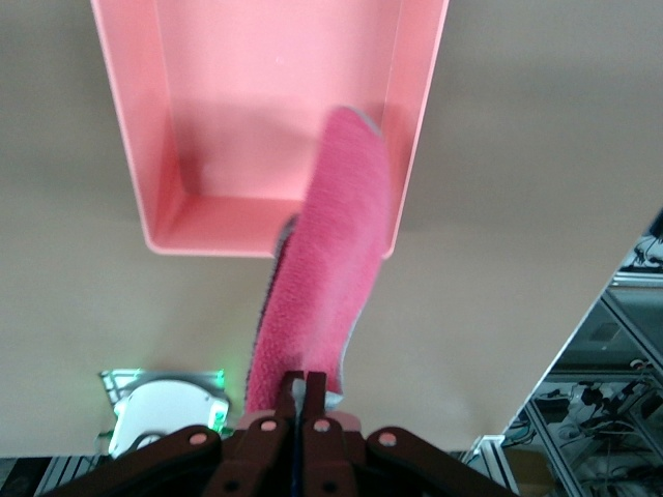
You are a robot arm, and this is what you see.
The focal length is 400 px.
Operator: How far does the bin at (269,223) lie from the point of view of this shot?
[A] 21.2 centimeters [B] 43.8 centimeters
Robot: [B]
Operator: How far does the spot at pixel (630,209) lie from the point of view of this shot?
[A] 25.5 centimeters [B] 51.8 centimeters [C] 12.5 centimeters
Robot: [B]
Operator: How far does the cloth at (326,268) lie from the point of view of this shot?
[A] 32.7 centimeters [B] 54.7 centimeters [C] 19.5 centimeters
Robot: [C]
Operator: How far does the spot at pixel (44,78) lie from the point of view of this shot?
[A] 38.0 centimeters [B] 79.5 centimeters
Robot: [A]
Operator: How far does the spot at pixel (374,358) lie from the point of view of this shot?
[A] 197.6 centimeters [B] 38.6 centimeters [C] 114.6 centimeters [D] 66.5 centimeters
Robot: [D]
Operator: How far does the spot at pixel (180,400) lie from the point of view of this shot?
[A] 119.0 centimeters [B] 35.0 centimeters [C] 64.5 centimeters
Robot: [C]
